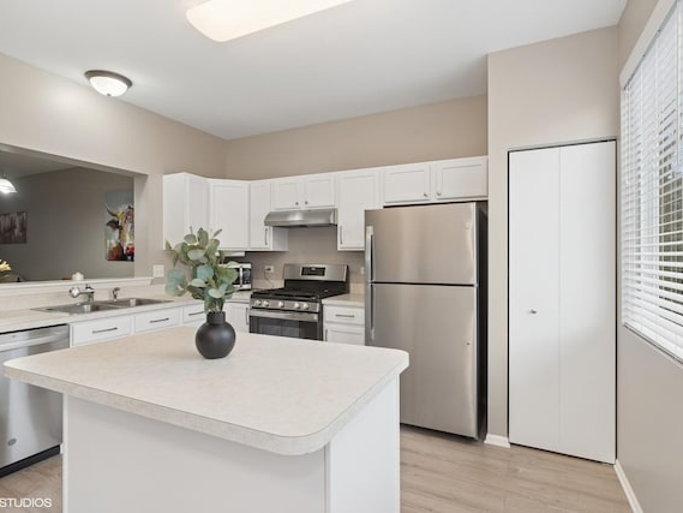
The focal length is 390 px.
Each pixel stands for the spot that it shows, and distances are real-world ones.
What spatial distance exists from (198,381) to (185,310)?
8.15 feet

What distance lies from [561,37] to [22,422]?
417 cm

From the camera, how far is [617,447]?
7.79ft

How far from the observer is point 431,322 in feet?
9.26

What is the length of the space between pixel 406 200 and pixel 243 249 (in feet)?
6.09

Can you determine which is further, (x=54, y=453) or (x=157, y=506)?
(x=54, y=453)

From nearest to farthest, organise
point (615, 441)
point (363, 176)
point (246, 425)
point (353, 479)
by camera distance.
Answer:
point (246, 425) → point (353, 479) → point (615, 441) → point (363, 176)

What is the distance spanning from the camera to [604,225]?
2407mm

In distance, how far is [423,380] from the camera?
2843mm

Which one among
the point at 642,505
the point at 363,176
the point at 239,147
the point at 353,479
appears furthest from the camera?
the point at 239,147

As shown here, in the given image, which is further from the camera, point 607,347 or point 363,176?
point 363,176

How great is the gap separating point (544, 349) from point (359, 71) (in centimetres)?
242

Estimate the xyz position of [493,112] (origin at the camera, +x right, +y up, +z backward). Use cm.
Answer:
(106, 101, -271)

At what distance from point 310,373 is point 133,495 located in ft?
2.33

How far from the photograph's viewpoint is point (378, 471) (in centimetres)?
133

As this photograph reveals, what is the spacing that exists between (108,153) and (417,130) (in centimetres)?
283

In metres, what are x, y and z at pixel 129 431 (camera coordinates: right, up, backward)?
(-0.71, -0.59, -1.29)

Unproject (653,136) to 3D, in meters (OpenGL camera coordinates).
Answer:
(1.51, 0.58, -1.88)

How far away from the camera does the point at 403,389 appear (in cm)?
291

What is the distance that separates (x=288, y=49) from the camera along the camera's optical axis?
269 cm

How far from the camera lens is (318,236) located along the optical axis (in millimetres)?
4177

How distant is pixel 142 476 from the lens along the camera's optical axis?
1.25m

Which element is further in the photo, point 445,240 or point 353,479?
point 445,240
